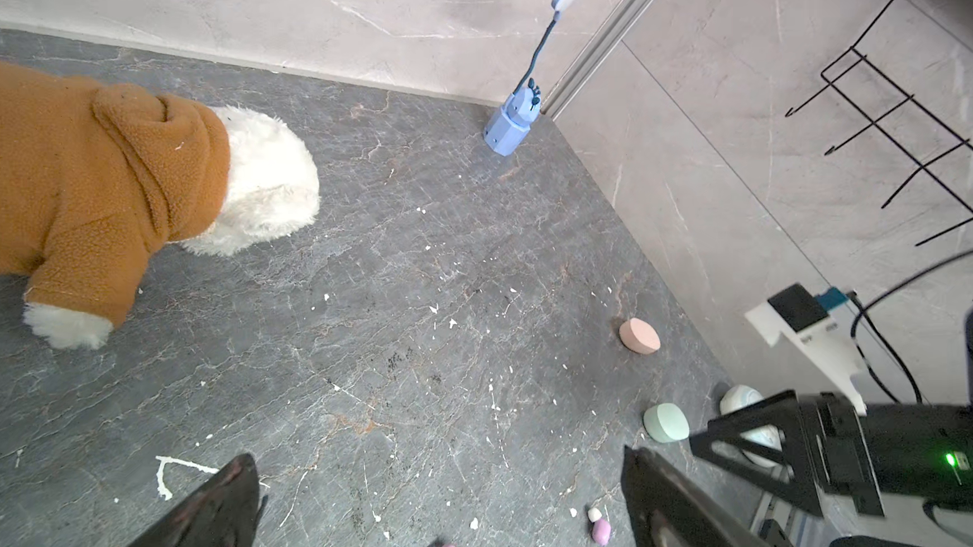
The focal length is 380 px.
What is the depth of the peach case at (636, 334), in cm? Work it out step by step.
Real span ≈ 5.9 cm
Edge pixels: (623, 321), (654, 352)
Span in pixels = √((654 - 623)² + (352 - 321)²) = 44 px
Distance = focal length × real span / span in pixels = 380 × 5.9 / 44 = 51.0 cm
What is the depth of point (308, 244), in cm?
36.3
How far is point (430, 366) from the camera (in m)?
0.361
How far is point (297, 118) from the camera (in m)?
0.440
